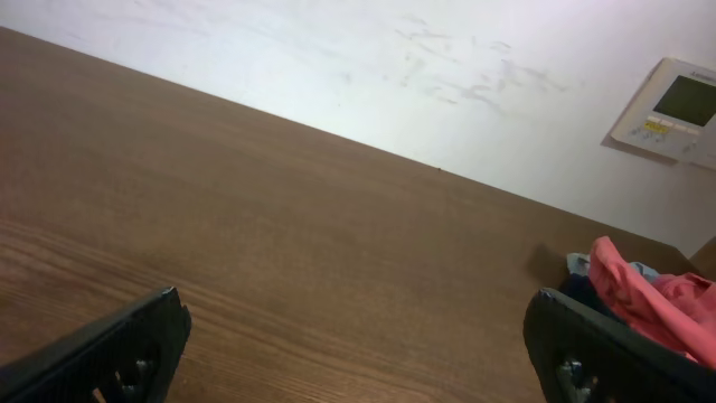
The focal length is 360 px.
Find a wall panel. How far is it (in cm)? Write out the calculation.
Pixel: (671, 112)
Endpoints: (658, 159), (689, 63)
Span in pixels = sqrt((689 - 658)^2 + (159 - 63)^2) = 101 px
Physical span: about 14.4 cm
Distance from the camera = focal length * physical span / span in pixels = 360 * 14.4 / 101 = 51.3 cm
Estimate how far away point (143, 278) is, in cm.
28.7
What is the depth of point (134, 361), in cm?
7.5
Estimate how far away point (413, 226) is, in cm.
45.7
